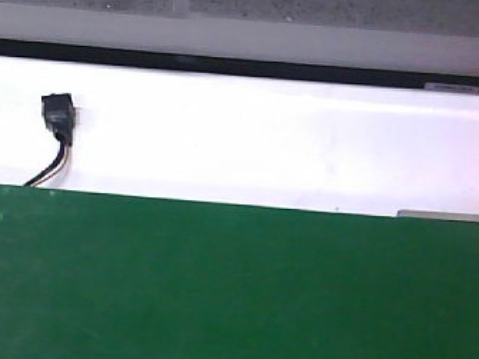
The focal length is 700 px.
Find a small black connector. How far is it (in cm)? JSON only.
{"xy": [57, 112], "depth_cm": 48.9}
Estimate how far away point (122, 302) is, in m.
0.340
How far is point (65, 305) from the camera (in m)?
0.340
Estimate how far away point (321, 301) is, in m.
0.337
